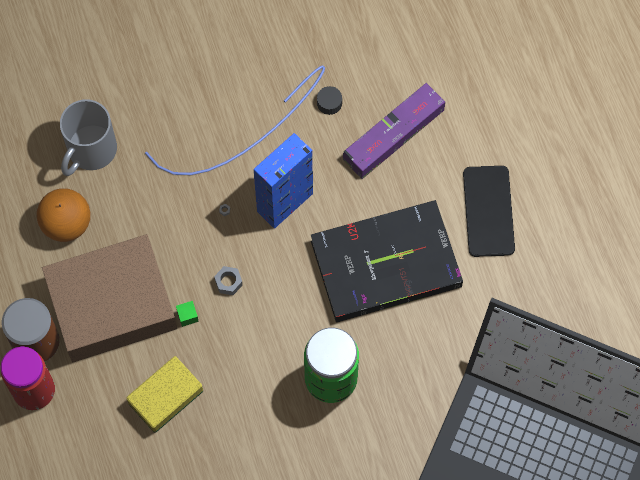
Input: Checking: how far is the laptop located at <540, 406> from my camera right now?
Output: Looks like 2.91 m.
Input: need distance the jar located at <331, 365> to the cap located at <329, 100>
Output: About 0.50 m.
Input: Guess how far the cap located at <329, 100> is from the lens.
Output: Roughly 3.07 m from the viewpoint.
